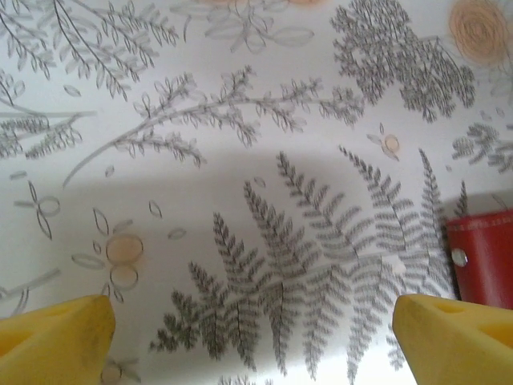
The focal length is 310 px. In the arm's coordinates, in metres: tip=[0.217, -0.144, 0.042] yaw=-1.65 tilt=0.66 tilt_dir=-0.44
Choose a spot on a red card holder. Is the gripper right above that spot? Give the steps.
Red card holder: at (479, 238)
Going straight down, the gripper lands at: (244, 292)
Error right in the image: about 0.100 m
Error up in the image: about 0.020 m
Image right, in the arm's axes = (cos(yaw), sin(yaw)) = (cos(-1.65), sin(-1.65)) = (-0.079, -0.997)
Image up, in the arm's axes = (-sin(yaw), cos(yaw)) = (0.997, -0.079)
Move = error right * image right + error up * image up = 0.100 * (-0.079, -0.997) + 0.020 * (0.997, -0.079) = (0.012, -0.101) m
New position = tip + move = (0.217, -0.144) + (0.012, -0.101) = (0.229, -0.245) m
Length of the move = sqrt(0.012^2 + (-0.101)^2) = 0.102 m
Lined up (within 0.02 m)? 0.102 >= 0.02, so no
